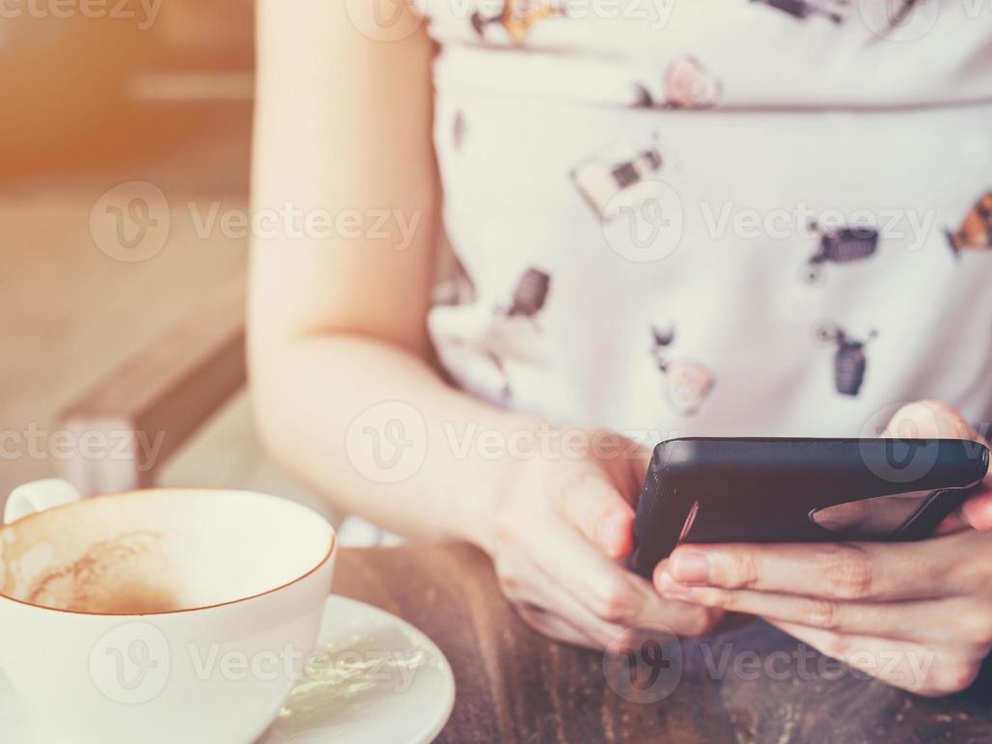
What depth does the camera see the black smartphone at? approx. 67.9 centimetres
